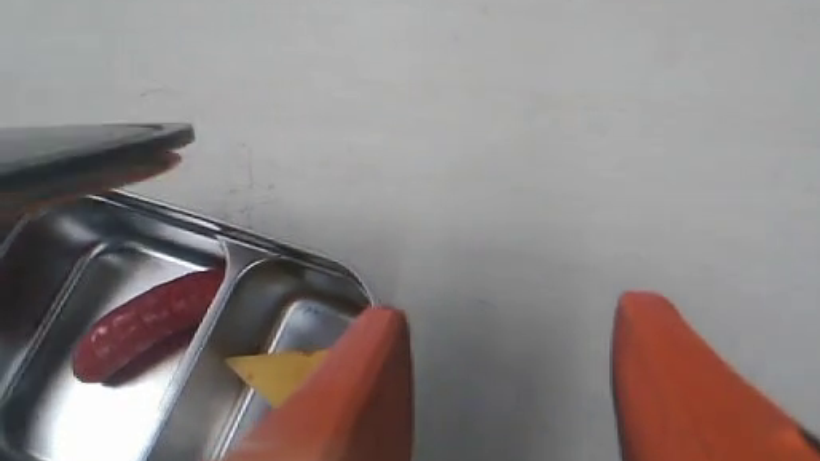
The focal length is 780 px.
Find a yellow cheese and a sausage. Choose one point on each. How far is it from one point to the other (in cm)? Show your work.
Yellow cheese: at (275, 374), depth ≈ 41.3 cm
Sausage: at (171, 308), depth ≈ 42.1 cm
Offset across the image ≈ 6.6 cm
Depth offset = 42.1 − 41.3 = 0.8 cm
Straight-line distance = √(offset across the image² + depth offset²) = √(6.6² + 0.8²) = 6.6 cm
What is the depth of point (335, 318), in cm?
43.5
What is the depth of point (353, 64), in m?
0.509
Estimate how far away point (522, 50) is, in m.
0.499
